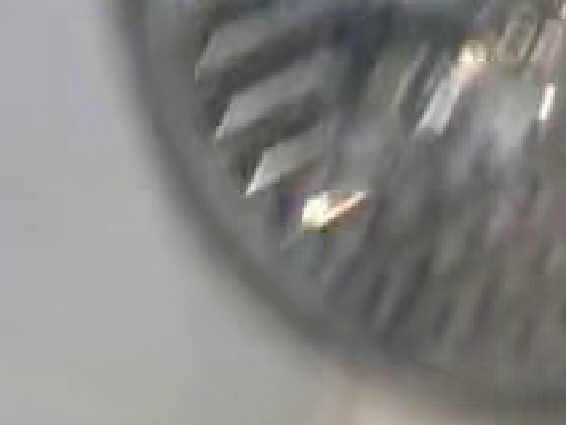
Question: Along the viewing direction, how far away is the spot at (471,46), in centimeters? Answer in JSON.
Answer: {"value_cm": 35.8}

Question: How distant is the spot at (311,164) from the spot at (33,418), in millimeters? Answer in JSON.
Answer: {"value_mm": 210}

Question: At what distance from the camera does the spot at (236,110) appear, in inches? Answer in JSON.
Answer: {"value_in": 13.5}

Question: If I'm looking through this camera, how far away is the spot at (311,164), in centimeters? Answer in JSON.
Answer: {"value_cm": 34.8}

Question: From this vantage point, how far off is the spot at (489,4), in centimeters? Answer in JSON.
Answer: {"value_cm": 36.0}

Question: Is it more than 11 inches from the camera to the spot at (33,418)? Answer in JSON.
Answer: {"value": true}

